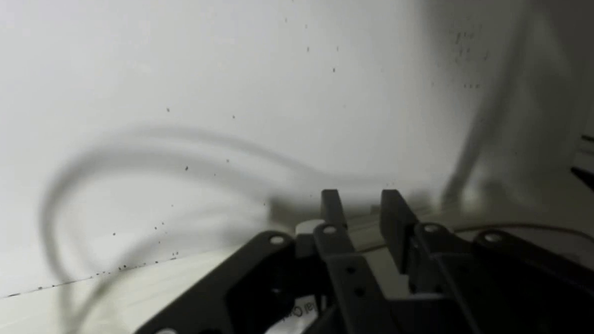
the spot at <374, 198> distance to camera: 25.9 centimetres.
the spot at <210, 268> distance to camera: 21.8 centimetres.
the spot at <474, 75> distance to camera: 25.1 centimetres.
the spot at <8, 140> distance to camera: 16.3 centimetres.
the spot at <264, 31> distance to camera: 18.8 centimetres.
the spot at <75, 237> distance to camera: 18.9 centimetres.
